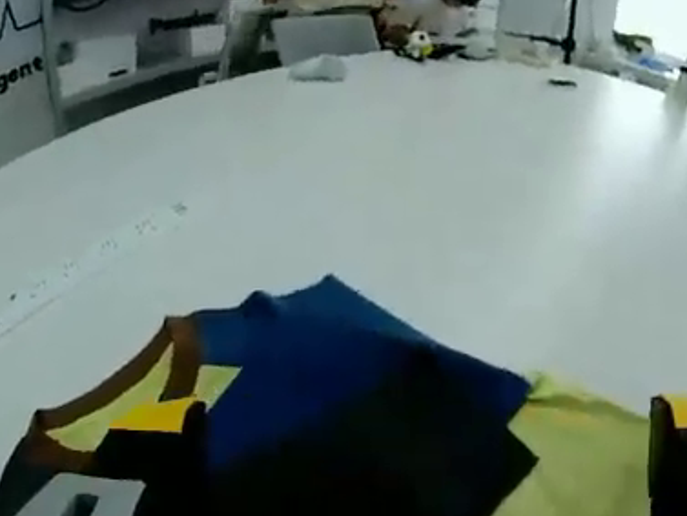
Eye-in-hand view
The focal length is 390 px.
depth at the point at 378,81	31.7 inches.
the point at 538,400 z distance from camera	7.0 inches.
camera-to-point at 496,279 distance	10.3 inches.
camera proximity the point at 95,155 vs the point at 195,188	The point at 195,188.
